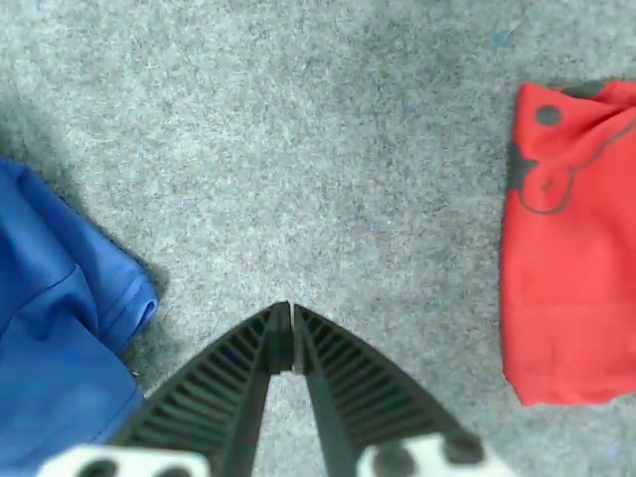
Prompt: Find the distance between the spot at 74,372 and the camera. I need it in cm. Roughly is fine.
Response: 19 centimeters

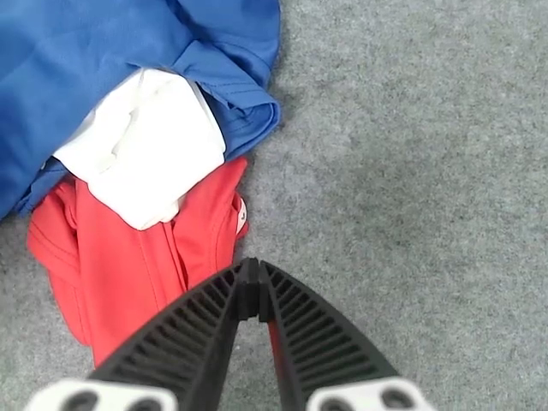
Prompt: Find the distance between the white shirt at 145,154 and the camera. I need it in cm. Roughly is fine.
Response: 23 centimeters

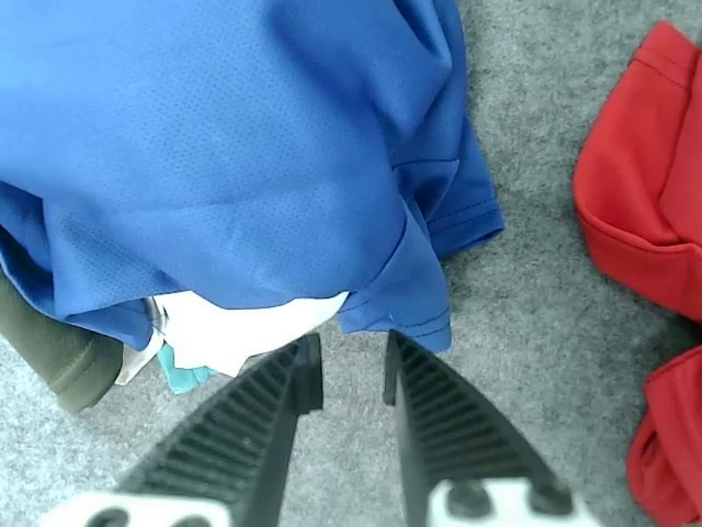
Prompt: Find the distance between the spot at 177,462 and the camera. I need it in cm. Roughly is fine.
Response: 9 centimeters

